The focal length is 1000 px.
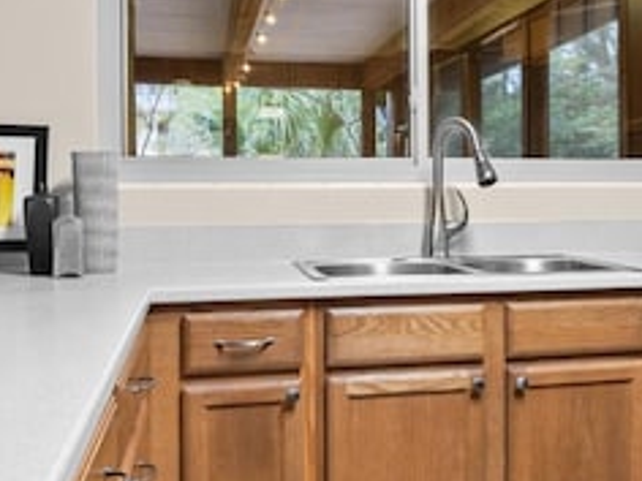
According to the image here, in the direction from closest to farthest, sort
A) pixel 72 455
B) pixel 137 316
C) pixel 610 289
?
pixel 72 455 → pixel 137 316 → pixel 610 289

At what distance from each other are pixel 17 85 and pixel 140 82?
0.33 meters

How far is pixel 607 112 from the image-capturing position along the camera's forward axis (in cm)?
311

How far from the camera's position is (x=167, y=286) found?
2201 mm

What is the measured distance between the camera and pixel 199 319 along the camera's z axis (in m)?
2.20

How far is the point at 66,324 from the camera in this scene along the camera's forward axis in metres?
1.65

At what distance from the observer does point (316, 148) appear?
2.94 meters

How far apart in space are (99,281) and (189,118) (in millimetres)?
687

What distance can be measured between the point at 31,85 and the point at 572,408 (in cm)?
159

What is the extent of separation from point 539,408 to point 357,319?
0.49 m

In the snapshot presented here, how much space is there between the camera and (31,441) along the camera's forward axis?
35.6 inches

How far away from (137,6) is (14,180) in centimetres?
60

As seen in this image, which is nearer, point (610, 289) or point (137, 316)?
point (137, 316)

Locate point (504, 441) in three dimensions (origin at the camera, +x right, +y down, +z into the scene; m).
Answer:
(0.43, 0.47, 2.31)

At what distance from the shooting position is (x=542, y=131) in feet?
10.1

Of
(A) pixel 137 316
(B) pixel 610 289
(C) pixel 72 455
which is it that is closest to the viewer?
(C) pixel 72 455

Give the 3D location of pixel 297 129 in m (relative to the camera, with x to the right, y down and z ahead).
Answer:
(-0.06, -0.33, 2.94)

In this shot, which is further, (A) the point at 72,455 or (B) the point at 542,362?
(B) the point at 542,362

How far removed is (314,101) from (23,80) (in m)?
0.78

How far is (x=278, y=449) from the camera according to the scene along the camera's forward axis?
2.24 meters

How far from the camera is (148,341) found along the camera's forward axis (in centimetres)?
216

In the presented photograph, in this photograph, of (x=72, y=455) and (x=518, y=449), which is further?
(x=518, y=449)

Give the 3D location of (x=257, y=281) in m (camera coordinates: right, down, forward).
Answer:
(-0.13, 0.09, 2.29)
